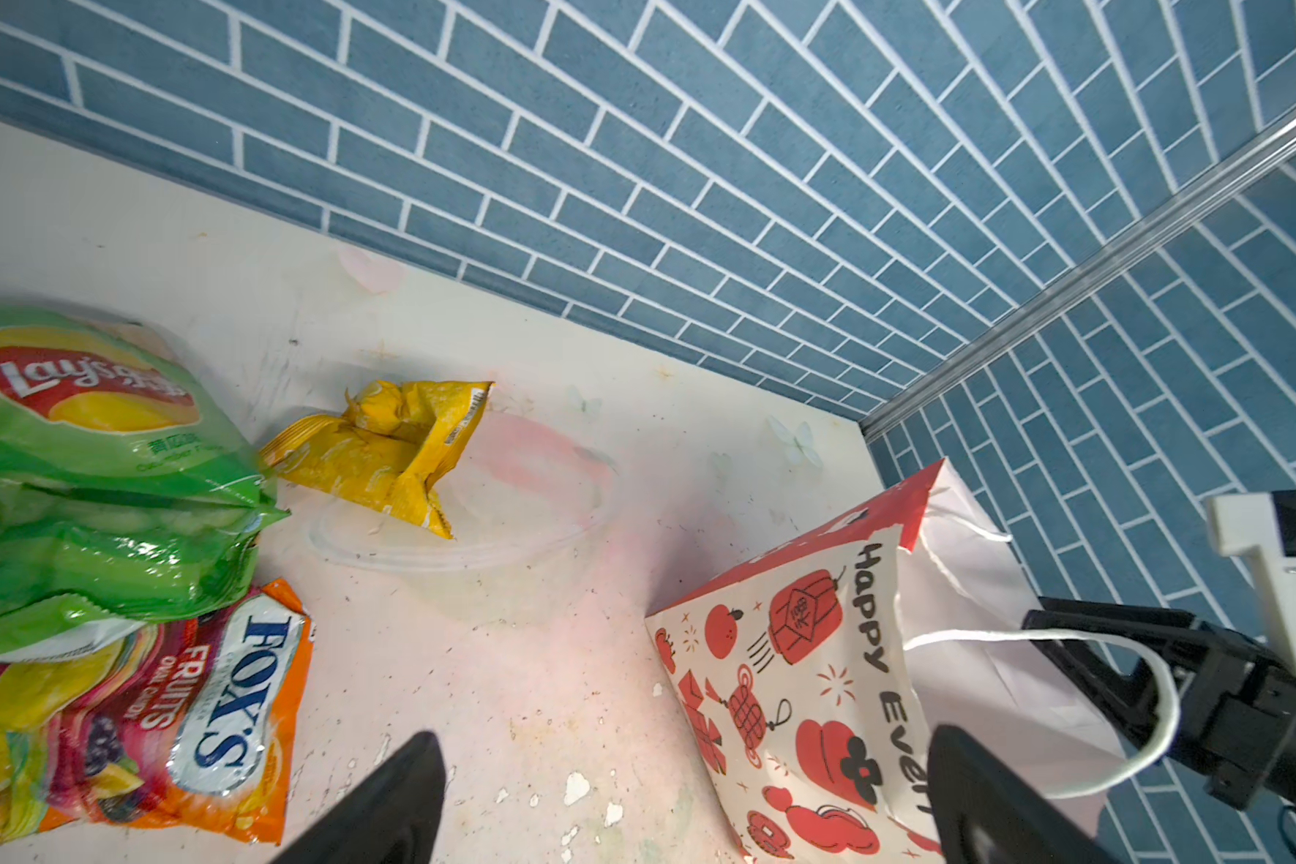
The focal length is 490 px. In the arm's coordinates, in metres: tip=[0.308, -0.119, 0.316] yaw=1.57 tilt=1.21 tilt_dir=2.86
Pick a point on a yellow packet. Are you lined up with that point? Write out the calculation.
Yellow packet: at (377, 453)
Going straight down, the gripper lands at: (371, 839)
Error right in the image: about -0.074 m
Error up in the image: about 0.201 m
Image right, in the arm's axes = (cos(yaw), sin(yaw)) = (cos(1.57), sin(1.57)) = (0.001, 1.000)
Image up, in the arm's axes = (-sin(yaw), cos(yaw)) = (-1.000, 0.001)
Move = error right * image right + error up * image up = -0.074 * (0.001, 1.000) + 0.201 * (-1.000, 0.001) = (-0.201, -0.074) m
Goal = tip + move = (0.308, -0.119) + (-0.201, -0.074) = (0.107, -0.193) m
Distance to move = sqrt((-0.201)^2 + (-0.074)^2) = 0.214 m
Lined up (within 0.02 m)? 0.214 >= 0.02, so no
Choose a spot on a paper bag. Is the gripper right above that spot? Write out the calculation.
Paper bag: at (812, 710)
Going straight down, the gripper lands at: (371, 839)
Error right in the image: about 0.186 m
Error up in the image: about 0.053 m
Image right, in the arm's axes = (cos(yaw), sin(yaw)) = (cos(1.57), sin(1.57)) = (0.001, 1.000)
Image up, in the arm's axes = (-sin(yaw), cos(yaw)) = (-1.000, 0.001)
Move = error right * image right + error up * image up = 0.186 * (0.001, 1.000) + 0.053 * (-1.000, 0.001) = (-0.053, 0.186) m
Goal = tip + move = (0.308, -0.119) + (-0.053, 0.186) = (0.255, 0.067) m
Distance to move = sqrt((-0.053)^2 + 0.186^2) = 0.193 m
Lined up (within 0.02 m)? 0.193 >= 0.02, so no
